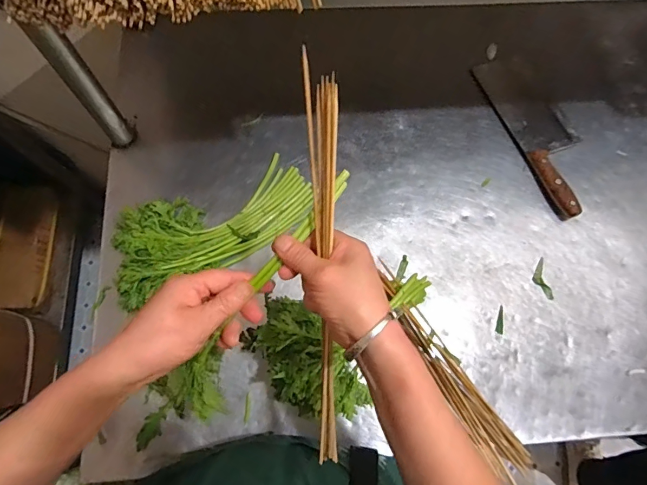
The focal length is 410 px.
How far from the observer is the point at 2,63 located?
832 millimetres

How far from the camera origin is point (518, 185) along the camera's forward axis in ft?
2.10

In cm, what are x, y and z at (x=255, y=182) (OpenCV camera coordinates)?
(-10.8, -9.6, 65.9)

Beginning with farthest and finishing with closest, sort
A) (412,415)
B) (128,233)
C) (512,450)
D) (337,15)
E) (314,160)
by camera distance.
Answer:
1. (337,15)
2. (128,233)
3. (512,450)
4. (314,160)
5. (412,415)

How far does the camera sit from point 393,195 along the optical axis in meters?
0.65

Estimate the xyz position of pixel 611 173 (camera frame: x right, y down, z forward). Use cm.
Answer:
(44.8, -10.7, 64.2)

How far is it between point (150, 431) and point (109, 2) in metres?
0.49

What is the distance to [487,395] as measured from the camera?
54.8 cm

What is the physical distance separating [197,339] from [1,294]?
3.217 feet

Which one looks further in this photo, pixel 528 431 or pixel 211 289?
pixel 528 431

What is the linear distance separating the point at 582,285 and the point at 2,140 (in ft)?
3.93

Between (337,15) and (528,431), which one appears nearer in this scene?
(528,431)

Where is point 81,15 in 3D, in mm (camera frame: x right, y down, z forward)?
(-225, -210, 383)

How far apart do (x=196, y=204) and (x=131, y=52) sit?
0.966 feet

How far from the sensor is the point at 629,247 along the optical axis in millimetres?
610

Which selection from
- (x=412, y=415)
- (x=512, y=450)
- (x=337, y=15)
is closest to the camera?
(x=412, y=415)

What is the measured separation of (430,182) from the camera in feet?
2.13

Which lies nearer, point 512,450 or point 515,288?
point 512,450

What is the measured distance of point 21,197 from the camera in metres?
1.06

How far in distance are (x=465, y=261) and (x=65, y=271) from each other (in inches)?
41.16

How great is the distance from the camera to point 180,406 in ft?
1.81

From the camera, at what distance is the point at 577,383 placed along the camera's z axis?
54.9cm

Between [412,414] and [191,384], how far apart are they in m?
0.37
